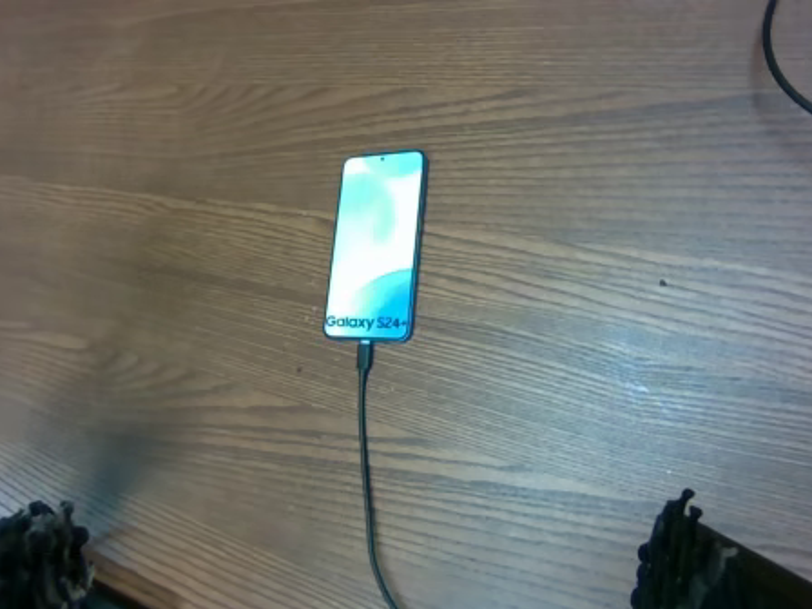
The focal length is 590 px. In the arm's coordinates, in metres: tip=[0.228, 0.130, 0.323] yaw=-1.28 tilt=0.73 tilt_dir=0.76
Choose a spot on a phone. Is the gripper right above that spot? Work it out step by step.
Phone: at (383, 178)
Going straight down, the gripper lands at: (553, 472)
Gap right in the picture: about -0.122 m
Gap up in the picture: about 0.236 m
Picture right, in the arm's axes = (cos(yaw), sin(yaw)) = (cos(-1.28), sin(-1.28)) = (0.287, -0.958)
Picture up, in the arm's axes = (-sin(yaw), cos(yaw)) = (0.958, 0.287)
Move = gap right * picture right + gap up * picture up = -0.122 * (0.287, -0.958) + 0.236 * (0.958, 0.287) = (0.191, 0.185) m
Goal = tip + move = (0.228, 0.130) + (0.191, 0.185) = (0.419, 0.315) m
Length of the move = sqrt(0.191^2 + 0.185^2) = 0.266 m
Lined up (within 0.02 m)? 0.266 >= 0.02, so no
